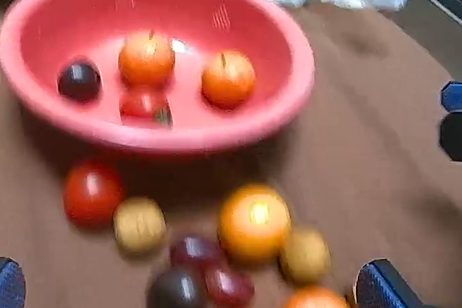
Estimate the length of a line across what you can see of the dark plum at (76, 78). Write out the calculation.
Physical size: about 2.9 cm
Endpoints: (59, 73), (101, 87)
Size in pixels = sqrt((101 - 59)^2 + (87 - 73)^2) = 44 px
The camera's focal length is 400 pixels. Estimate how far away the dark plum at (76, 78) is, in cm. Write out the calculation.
Distance from the camera = focal length * physical size / size in pixels = 400 * 2.9 / 44 = 26.4 cm
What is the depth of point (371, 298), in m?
0.098
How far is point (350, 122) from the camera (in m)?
0.296
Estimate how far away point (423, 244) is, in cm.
22.8
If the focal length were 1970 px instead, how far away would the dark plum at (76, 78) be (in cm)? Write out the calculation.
Distance from the camera = focal length * physical size / size in pixels = 1970 * 2.9 / 44 = 129.8 cm
